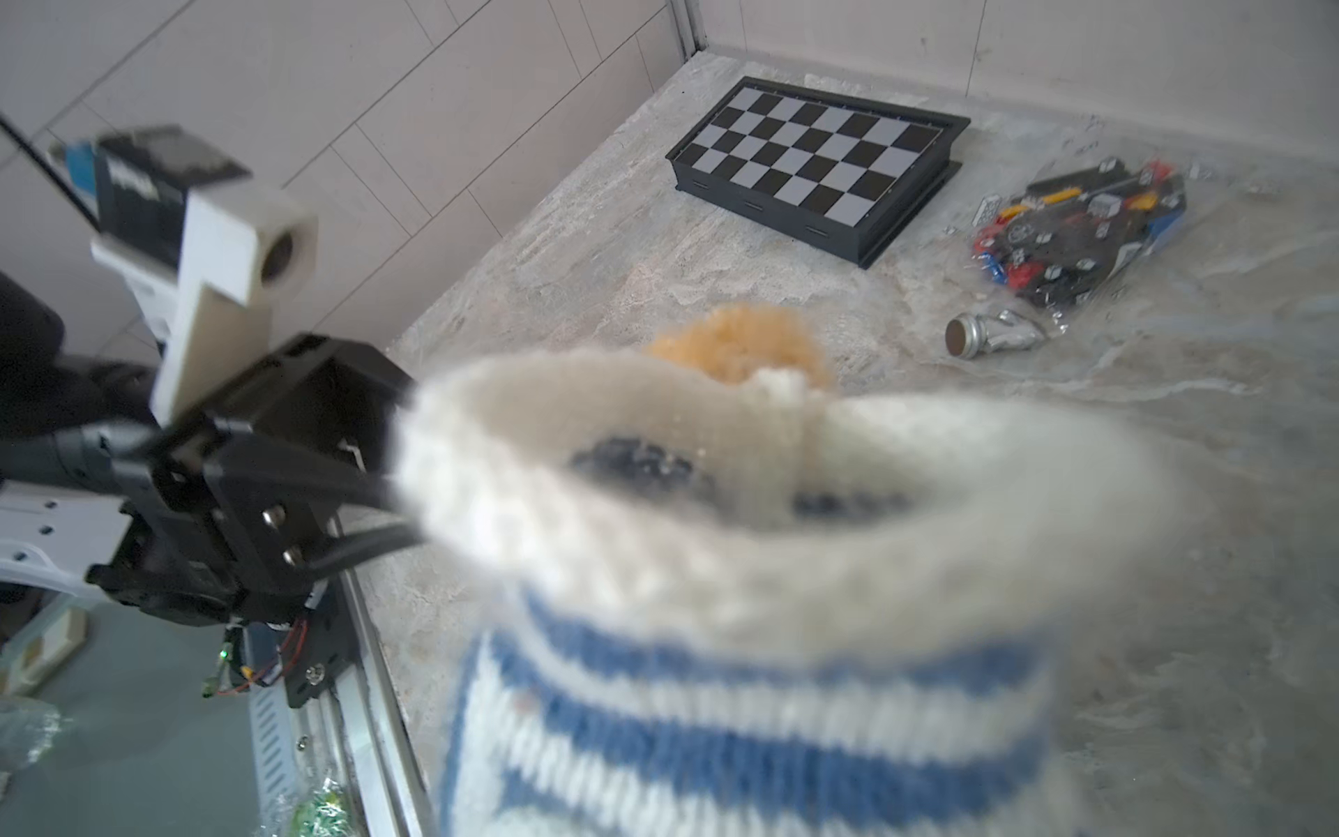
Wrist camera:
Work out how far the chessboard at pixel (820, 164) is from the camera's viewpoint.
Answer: 41.8 centimetres or so.
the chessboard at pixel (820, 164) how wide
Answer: That'd be about 13.6 centimetres.
